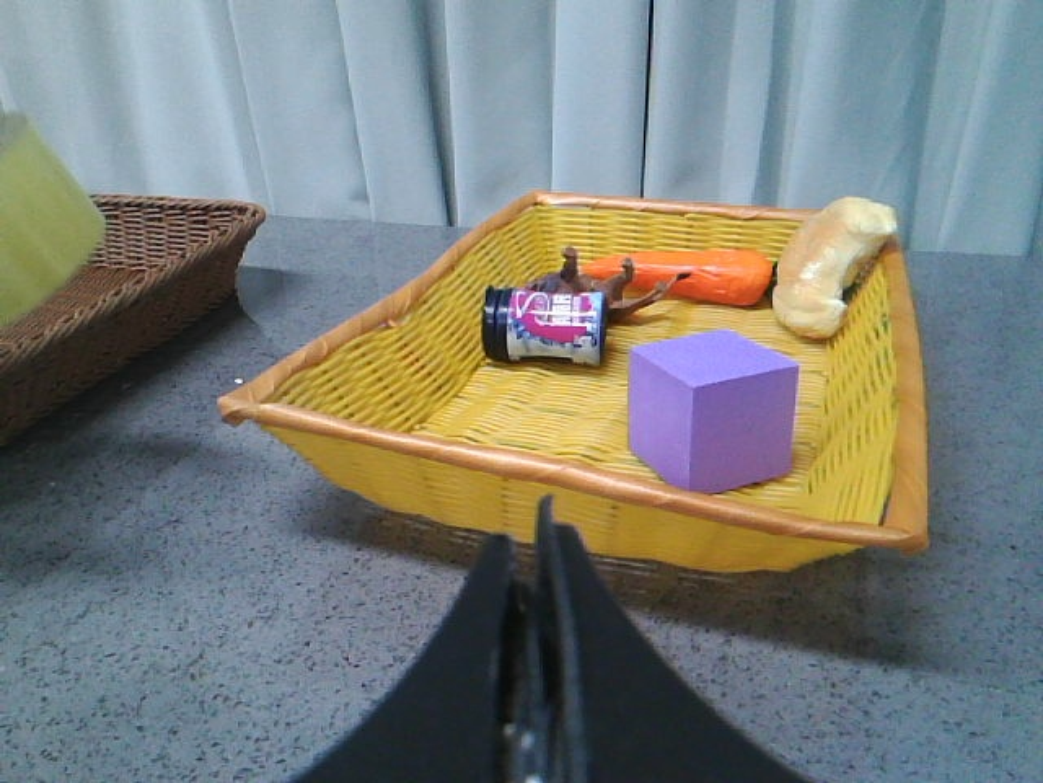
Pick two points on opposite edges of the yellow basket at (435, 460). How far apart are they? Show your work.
Real size ~ 29.9 cm
Edge pixels: (289, 356), (923, 402)
Size in pixels = sqrt((923 - 289)**2 + (402 - 356)**2) = 636 px
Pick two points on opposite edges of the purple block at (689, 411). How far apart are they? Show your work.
Real size ~ 8.1 cm
Edge pixels: (629, 411), (794, 411)
Size in pixels = 794 - 629 = 165 px
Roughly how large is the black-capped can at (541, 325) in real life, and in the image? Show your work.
Real size ~ 7.9 cm
Edge pixels: (482, 323), (605, 329)
Size in pixels = sqrt((605 - 482)**2 + (329 - 323)**2) = 123 px
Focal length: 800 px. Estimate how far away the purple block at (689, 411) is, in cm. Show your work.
Depth = focal length * real size / size in pixels = 800 * 8.1 / 165 = 39.3 cm
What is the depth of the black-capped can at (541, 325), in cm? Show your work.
Depth = focal length * real size / size in pixels = 800 * 7.9 / 123 = 51.4 cm
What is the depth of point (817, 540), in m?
0.285
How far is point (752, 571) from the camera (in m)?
0.366
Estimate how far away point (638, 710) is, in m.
0.070
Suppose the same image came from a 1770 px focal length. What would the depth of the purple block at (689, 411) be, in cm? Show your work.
Depth = focal length * real size / size in pixels = 1770 * 8.1 / 165 = 86.9 cm
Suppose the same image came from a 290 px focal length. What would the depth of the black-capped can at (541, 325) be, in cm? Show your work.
Depth = focal length * real size / size in pixels = 290 * 7.9 / 123 = 18.6 cm
